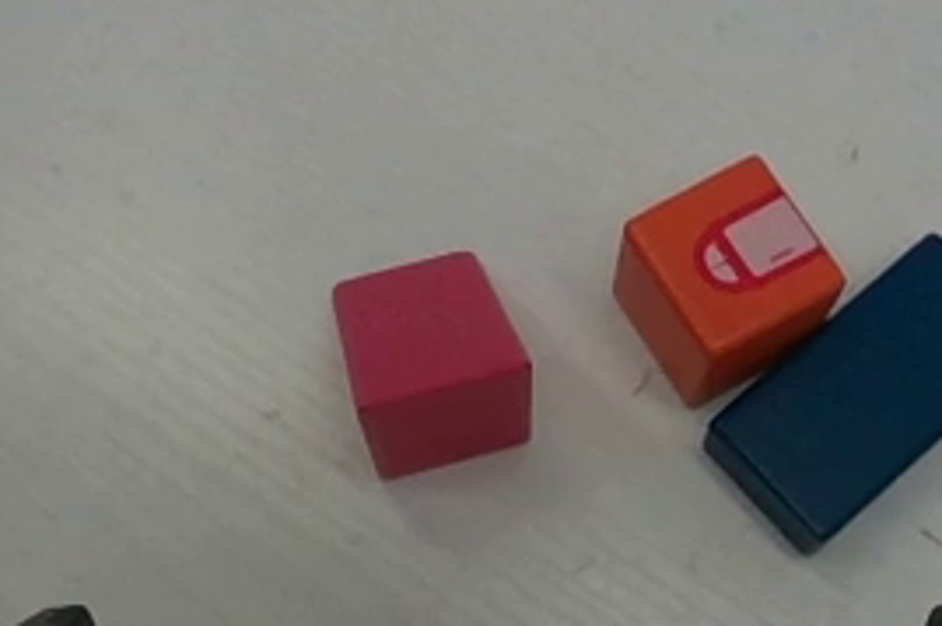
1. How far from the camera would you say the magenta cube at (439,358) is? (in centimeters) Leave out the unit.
23.1
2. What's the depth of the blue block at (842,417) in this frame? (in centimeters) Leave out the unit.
24.6
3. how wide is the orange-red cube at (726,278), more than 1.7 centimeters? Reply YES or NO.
YES
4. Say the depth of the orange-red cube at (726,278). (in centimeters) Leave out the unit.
23.8
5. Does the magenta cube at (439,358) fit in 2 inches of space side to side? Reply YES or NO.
YES
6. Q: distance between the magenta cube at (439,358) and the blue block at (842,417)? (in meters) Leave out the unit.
0.073
